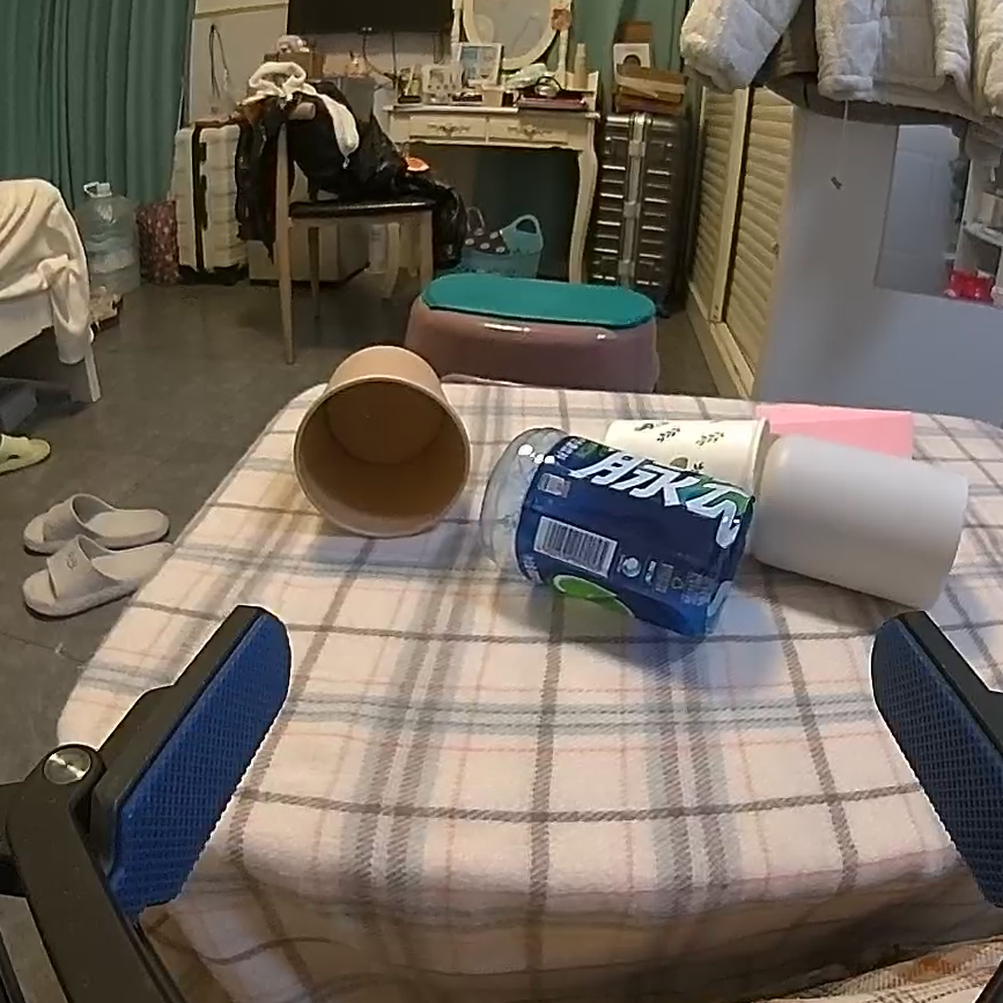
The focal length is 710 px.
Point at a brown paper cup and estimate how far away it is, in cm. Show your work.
Pixel: (382, 455)
Edges: (317, 400), (458, 499)
Size in the image = sqrt((458 - 317)^2 + (499 - 400)^2) = 172 px
Real size: about 8.9 cm
Distance = focal length * real size / size in the image = 710 * 8.9 / 172 = 36.7 cm
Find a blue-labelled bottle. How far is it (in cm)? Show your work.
Pixel: (624, 533)
Edges: (489, 481), (736, 572)
Size in the image = sqrt((736 - 489)^2 + (572 - 481)^2) = 263 px
Real size: about 11.4 cm
Distance = focal length * real size / size in the image = 710 * 11.4 / 263 = 30.8 cm
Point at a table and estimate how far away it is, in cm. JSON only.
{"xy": [488, 777], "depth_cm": 22.8}
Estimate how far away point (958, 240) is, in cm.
139.9
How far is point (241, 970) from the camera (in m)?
0.204
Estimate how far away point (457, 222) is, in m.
1.862
